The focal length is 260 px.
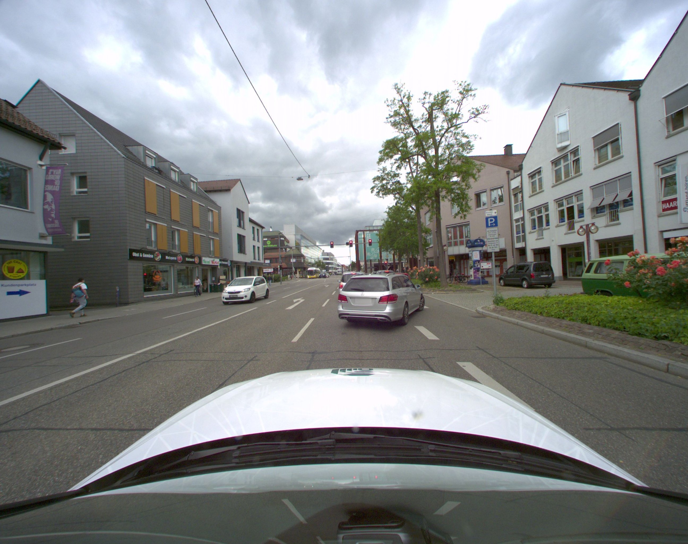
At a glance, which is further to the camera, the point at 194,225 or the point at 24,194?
the point at 194,225

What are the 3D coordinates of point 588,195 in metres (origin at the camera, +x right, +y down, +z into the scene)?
(17.55, -5.42, 18.86)

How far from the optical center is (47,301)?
1182 cm

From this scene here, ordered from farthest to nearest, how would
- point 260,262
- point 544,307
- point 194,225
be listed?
1. point 260,262
2. point 194,225
3. point 544,307

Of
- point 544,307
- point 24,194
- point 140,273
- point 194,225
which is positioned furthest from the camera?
point 194,225

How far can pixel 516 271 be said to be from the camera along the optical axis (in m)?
19.2

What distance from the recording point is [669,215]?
14.2 meters

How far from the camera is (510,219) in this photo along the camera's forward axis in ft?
97.0

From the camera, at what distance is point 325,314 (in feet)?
30.6

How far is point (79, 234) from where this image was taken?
16.0m

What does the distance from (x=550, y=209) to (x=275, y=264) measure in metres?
70.3

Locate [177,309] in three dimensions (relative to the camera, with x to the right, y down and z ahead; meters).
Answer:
(-8.65, 1.94, 12.97)

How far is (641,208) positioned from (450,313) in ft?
52.7

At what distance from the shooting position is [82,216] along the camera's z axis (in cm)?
1577

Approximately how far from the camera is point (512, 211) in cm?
2926

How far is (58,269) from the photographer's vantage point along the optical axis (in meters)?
15.7

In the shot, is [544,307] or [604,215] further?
[604,215]

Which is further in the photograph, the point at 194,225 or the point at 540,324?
the point at 194,225

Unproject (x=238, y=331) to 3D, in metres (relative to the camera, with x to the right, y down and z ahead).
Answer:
(-2.91, 1.60, 6.81)

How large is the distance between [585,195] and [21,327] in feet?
104

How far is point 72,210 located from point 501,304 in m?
23.9

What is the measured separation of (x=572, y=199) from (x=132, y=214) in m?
32.6

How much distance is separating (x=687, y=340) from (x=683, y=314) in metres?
0.88
